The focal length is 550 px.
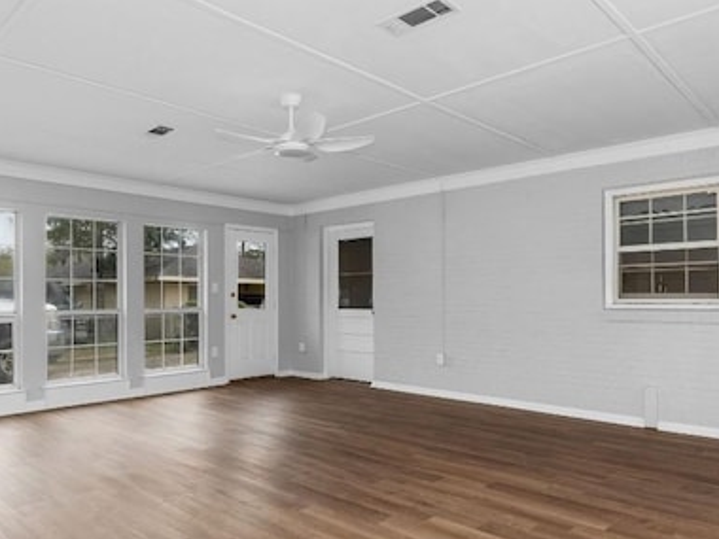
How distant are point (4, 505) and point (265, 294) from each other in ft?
18.4

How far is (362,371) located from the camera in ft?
26.1

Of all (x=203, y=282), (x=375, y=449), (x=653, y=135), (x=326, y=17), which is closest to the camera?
(x=326, y=17)

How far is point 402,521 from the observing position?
9.87ft

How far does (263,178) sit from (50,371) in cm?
332

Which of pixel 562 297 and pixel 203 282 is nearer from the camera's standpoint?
pixel 562 297

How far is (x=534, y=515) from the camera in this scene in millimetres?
3206

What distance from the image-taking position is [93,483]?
3322 millimetres

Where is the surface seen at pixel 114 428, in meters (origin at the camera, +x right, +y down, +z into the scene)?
(-2.30, 1.49, 4.80)

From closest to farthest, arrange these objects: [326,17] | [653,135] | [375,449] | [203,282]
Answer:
[326,17], [375,449], [653,135], [203,282]

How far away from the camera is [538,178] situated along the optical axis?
6.36 meters

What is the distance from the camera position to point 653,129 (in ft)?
17.6

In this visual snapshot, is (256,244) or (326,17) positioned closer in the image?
(326,17)

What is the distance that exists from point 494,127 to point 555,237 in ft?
5.52

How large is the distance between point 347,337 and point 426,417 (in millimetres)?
2611

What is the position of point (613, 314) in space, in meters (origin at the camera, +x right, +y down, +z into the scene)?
(2.40, 0.47, 5.84)

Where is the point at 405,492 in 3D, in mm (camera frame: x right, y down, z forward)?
(273, 1403, 3464)

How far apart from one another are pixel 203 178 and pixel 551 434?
459cm

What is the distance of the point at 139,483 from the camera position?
11.0 feet

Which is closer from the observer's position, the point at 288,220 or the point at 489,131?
the point at 489,131

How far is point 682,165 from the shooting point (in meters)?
5.61

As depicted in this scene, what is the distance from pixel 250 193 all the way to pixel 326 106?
3.55m

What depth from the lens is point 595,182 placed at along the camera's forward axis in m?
6.03
